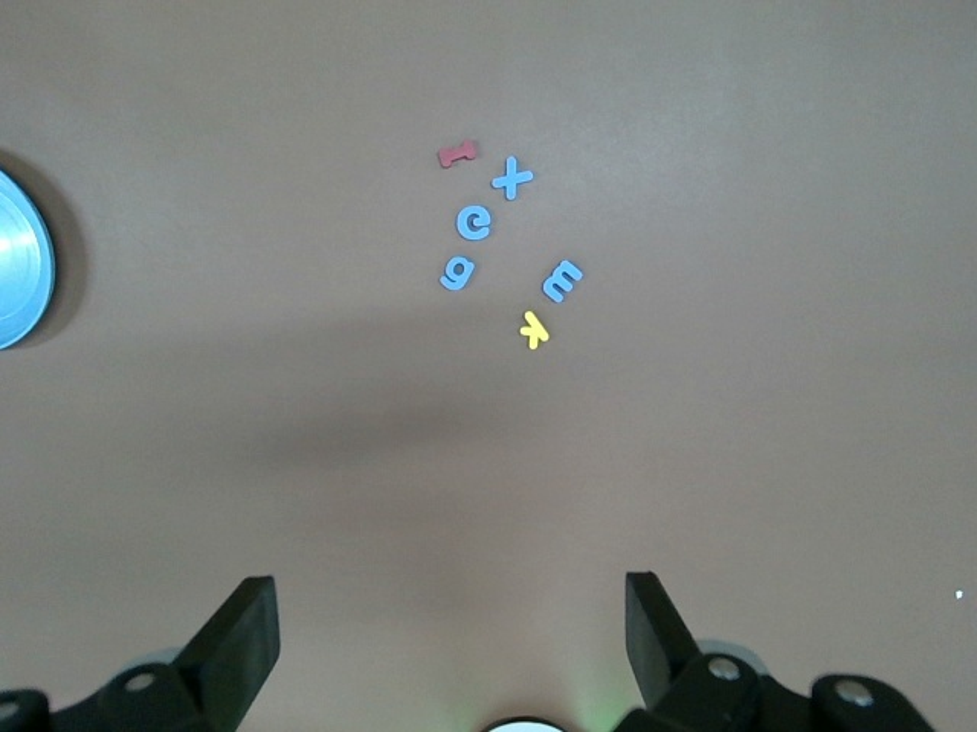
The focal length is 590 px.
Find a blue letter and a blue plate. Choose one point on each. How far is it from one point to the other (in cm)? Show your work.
Blue letter: at (473, 214), depth ≈ 55.4 cm
Blue plate: at (25, 243), depth ≈ 56.6 cm
Difference in the image plane ≈ 43.5 cm
Depth difference = 56.6 - 55.4 = 1.2 cm
Total distance = sqrt(difference in the image plane^2 + depth difference^2) = sqrt(43.5^2 + 1.2^2) = 43.5 cm
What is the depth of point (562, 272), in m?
0.561
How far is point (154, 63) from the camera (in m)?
0.535
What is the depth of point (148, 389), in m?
0.610
